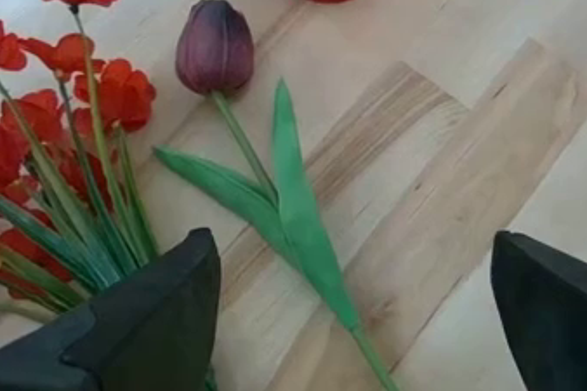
If the red flower stem at (7, 308) were knocked directly away from the thin green stem at (374, 358), would it slide toward the left or right edge of the picture? left
If the thin green stem at (374, 358) were pushed toward the left edge of the photo, would it get horizontally farther from the red flower stem at (7, 308)? no
